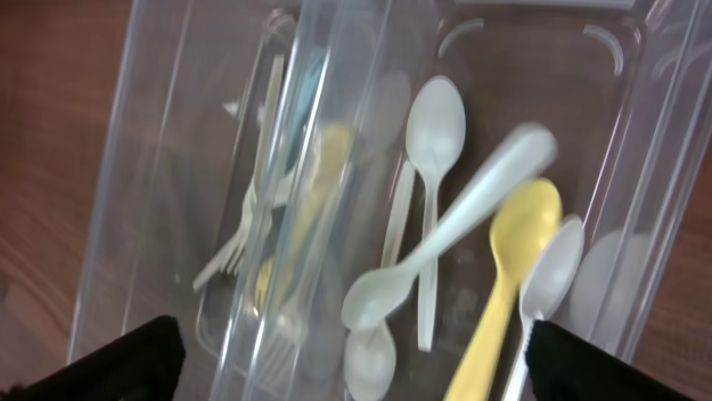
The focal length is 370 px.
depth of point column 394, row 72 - 24.6cm.
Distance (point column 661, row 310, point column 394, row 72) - 19.9cm.
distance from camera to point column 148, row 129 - 35.2cm.
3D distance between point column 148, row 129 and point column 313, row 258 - 21.8cm.
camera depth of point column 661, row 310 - 18.4cm.
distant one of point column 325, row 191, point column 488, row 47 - Point column 325, row 191.
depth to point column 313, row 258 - 26.7cm.
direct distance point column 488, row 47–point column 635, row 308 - 16.4cm.
